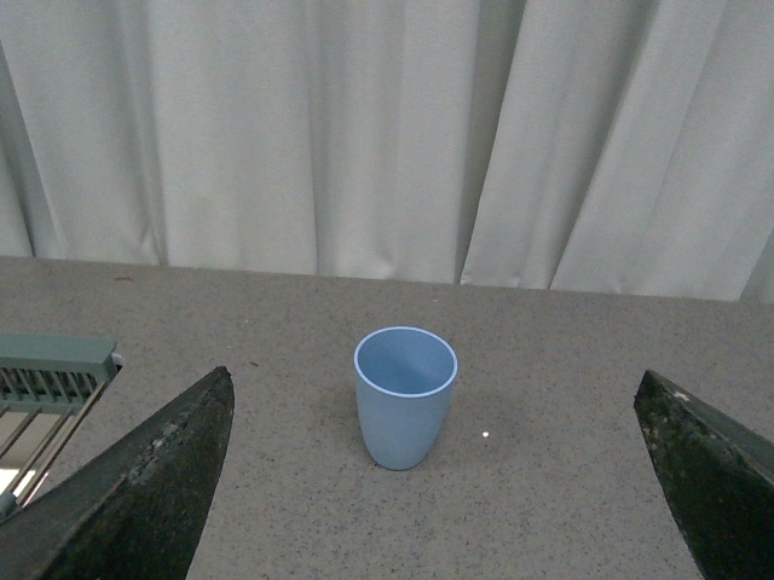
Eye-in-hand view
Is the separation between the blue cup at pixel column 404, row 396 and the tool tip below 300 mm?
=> Yes
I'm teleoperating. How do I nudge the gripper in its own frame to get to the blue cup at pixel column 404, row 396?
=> 4 mm to the right, 158 mm down, 178 mm forward
